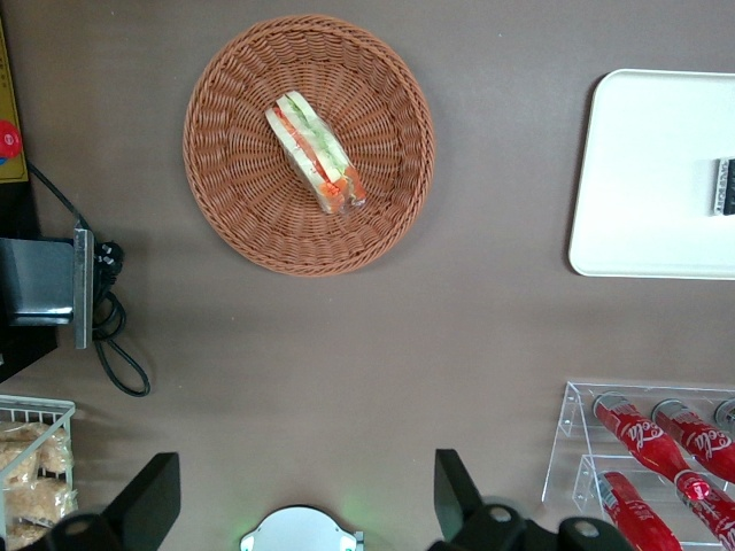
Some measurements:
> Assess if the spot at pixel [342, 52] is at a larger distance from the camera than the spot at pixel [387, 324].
No.
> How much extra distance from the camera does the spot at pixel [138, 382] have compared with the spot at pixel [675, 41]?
3.8 inches.
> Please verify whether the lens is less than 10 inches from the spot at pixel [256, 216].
No.
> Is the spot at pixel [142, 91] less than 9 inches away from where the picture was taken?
No.
